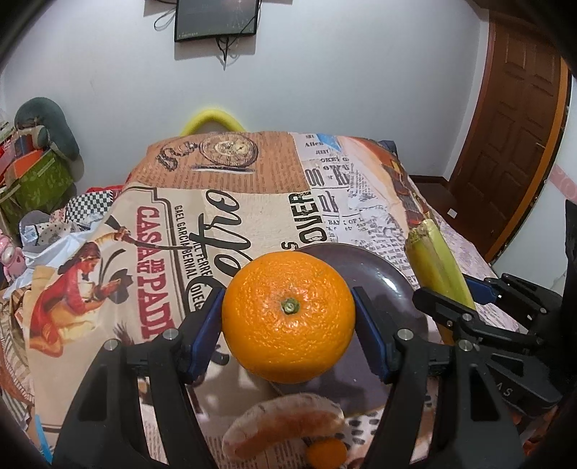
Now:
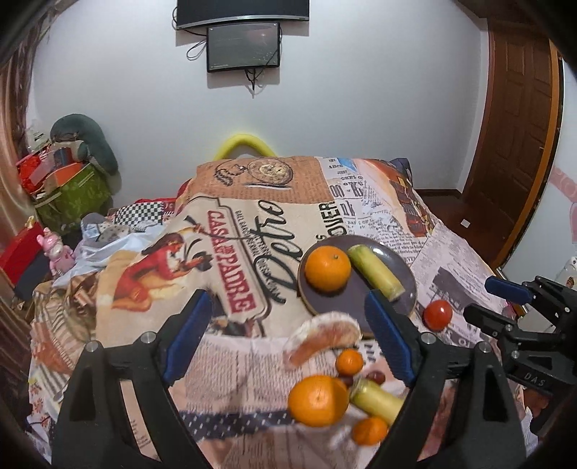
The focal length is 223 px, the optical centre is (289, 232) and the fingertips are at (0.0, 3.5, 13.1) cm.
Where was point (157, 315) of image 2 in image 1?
[71, 362]
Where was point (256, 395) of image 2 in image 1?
out of view
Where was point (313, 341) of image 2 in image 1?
[268, 434]
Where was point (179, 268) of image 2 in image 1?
[92, 296]
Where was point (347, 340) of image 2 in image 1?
[324, 430]
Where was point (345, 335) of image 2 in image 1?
[321, 426]
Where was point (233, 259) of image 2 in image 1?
[159, 283]
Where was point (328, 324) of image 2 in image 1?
[292, 416]
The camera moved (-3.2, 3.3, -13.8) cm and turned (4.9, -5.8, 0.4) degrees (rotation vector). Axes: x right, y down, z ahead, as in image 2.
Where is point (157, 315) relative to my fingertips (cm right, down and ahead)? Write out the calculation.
Same point in image 1: (71, 362)
Lens distortion: too large to triangulate
Depth ~ 26.1 cm
Right of the camera ~ -18.9 cm
Down from the camera ~ 11.8 cm
Offset = (right, down, depth) - fingertips = (-18.9, 11.8, 26.1) - (0.0, 3.5, 13.1) = (-18.9, 8.3, 13.0) cm
Between the fingers? no
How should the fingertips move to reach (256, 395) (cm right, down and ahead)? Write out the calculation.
Same point in image 1: out of view, so can't triangulate
Depth ~ 19.8 cm
Right of the camera ~ -3.7 cm
Down from the camera ~ 18.3 cm
Offset = (right, down, depth) - fingertips = (-3.7, 18.3, 19.8) - (0.0, 3.5, 13.1) = (-3.7, 14.8, 6.7) cm
Between the fingers? no
